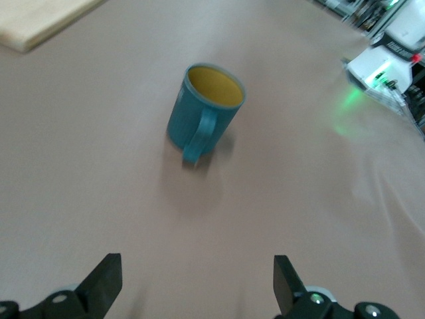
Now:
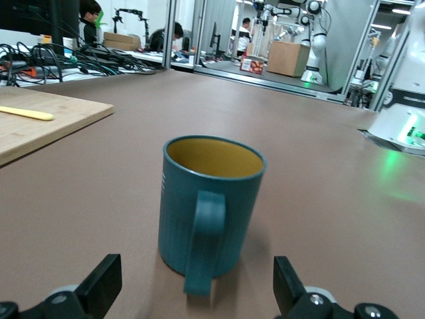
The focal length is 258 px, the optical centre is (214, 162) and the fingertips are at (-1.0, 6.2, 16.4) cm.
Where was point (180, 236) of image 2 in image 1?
[186, 128]
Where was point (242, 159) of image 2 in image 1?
[231, 89]
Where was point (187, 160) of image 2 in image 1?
[197, 81]
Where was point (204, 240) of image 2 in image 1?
[201, 137]
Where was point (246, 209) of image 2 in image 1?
[226, 124]
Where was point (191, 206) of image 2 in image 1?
[197, 116]
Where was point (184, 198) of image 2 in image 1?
[194, 109]
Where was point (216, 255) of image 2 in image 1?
[204, 144]
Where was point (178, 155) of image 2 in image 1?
[194, 79]
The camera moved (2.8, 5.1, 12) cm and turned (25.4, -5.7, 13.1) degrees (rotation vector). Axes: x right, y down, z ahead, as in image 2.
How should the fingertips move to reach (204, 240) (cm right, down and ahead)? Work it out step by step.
In image 1: (201, 137)
Lens distortion: small
Corrected for the turn = (201, 137) rotated by (-25.4, 5.7, -13.1) degrees = (235, 255)
Shift in x = 235 - 204 = 31 px
Pixels from centre = 235 - 214 = 21 px
Depth = (focal length * move right - pixels from centre * move ahead) / shift = (258 * 2.8 - 21 * 12) / 31 = (722.4 - 252) / 31 = 470.4 / 31 = 15.2 cm
Right of the camera = (x - centre x) * depth / focal length = (204 - 214) * 15.2 / 258 = -0.6 cm
Down from the camera = (y - centre y) * depth / focal length = (240 - 162) * 15.2 / 258 = 4.6 cm
Offset = (right, down, depth) - fingertips = (-0.6, 4.6, 15.2) - (-1.0, 6.2, 16.4) = (0.4, -1.6, -1.2) cm
Between the fingers? maybe
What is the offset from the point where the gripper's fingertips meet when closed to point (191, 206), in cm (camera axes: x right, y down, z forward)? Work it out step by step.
In image 1: (197, 116)
Lens distortion: small
Corrected for the turn = (197, 116) rotated by (-25.4, 5.7, -13.1) degrees = (226, 234)
Shift in x = 226 - 191 = 35 px
Pixels from centre = 226 - 214 = 12 px
Depth = (focal length * move right - pixels from centre * move ahead) / shift = (258 * 2.8 - 12 * 12) / 35 = (722.4 - 144) / 35 = 578.4 / 35 = 16.5 cm
Right of the camera = (x - centre x) * depth / focal length = (191 - 214) * 16.5 / 258 = -1.5 cm
Down from the camera = (y - centre y) * depth / focal length = (206 - 162) * 16.5 / 258 = 2.8 cm
Offset = (right, down, depth) - fingertips = (-1.5, 2.8, 16.5) - (-1.0, 6.2, 16.4) = (-0.5, -3.4, 0.1) cm
Between the fingers? no
